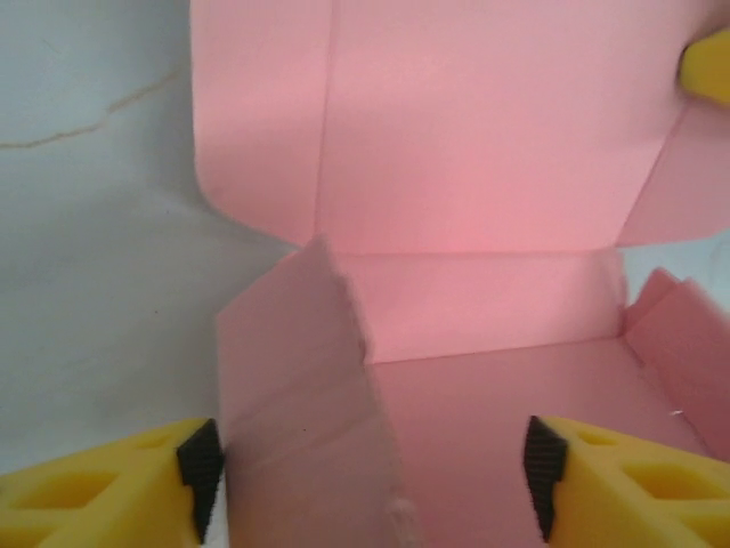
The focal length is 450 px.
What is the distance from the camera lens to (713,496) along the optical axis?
0.205 feet

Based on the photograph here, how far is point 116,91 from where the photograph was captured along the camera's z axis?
0.141 meters

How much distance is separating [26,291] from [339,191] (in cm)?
9.7

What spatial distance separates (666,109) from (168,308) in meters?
0.196

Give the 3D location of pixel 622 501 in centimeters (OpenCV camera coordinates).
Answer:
(3.5, 3.1, 6.0)

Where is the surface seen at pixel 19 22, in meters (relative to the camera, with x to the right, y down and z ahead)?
(-0.104, -0.075, 0.134)

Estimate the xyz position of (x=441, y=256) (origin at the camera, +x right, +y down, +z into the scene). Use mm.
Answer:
(30, -7, 177)

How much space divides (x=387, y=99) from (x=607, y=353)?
0.145m

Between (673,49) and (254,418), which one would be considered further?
(673,49)

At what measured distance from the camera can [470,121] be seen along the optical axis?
15.7 cm

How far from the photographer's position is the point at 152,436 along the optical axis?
3.26 inches

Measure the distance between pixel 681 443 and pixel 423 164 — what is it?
5.60 inches

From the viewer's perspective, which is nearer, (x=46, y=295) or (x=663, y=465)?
(x=663, y=465)

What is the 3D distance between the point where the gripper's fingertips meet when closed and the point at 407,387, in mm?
71

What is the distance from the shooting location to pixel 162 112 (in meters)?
0.145

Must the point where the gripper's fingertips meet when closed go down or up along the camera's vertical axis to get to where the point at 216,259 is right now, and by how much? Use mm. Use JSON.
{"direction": "up", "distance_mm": 39}

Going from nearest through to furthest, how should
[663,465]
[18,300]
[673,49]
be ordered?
1. [663,465]
2. [18,300]
3. [673,49]

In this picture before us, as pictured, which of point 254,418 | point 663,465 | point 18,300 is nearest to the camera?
point 663,465

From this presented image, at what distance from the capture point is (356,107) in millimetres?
144

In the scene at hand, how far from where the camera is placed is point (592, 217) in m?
0.192

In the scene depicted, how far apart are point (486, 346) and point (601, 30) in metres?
0.121

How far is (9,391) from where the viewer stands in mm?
122

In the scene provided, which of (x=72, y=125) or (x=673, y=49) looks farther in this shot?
(x=673, y=49)

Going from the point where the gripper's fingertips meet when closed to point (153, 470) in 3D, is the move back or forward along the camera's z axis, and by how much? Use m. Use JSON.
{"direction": "back", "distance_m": 0.025}

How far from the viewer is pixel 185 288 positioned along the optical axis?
0.463 feet

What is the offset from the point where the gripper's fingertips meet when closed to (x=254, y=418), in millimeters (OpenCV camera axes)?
(-24, -5, -1)
